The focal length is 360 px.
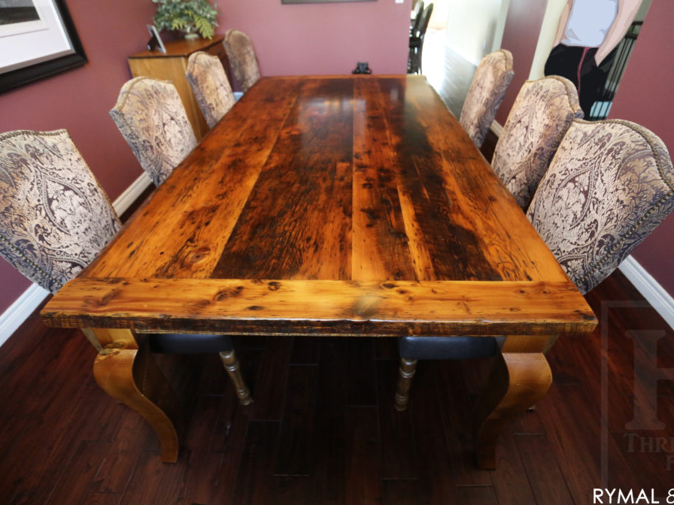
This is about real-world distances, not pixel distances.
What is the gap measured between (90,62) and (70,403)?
205 cm

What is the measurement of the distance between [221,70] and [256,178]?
1322 millimetres

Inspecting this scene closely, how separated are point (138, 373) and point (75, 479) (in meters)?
0.58

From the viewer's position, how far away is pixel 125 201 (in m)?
2.55

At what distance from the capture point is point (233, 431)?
1282 millimetres

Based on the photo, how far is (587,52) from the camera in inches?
109

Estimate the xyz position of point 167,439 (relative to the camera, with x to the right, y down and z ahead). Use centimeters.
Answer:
(-54, 60, 116)

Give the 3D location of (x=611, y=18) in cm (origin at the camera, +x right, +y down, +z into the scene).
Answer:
(203, -173, 265)

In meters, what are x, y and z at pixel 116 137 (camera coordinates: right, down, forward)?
(-1.50, -0.79, 2.48)

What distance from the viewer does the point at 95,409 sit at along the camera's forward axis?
1.36 meters

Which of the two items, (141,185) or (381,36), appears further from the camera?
(381,36)

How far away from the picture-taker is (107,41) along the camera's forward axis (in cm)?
245

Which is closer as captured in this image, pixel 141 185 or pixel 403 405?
pixel 403 405

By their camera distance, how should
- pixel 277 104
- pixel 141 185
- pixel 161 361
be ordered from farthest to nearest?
pixel 141 185, pixel 277 104, pixel 161 361

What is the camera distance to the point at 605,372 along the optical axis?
1432 mm

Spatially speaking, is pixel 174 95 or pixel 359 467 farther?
pixel 174 95

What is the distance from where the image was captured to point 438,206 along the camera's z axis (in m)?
1.06

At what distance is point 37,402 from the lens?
54.9 inches

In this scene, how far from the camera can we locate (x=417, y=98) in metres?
1.98

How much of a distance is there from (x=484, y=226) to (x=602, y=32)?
283 cm

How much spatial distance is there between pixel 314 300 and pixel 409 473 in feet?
2.56

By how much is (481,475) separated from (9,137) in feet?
5.57

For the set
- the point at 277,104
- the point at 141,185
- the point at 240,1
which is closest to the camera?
the point at 277,104
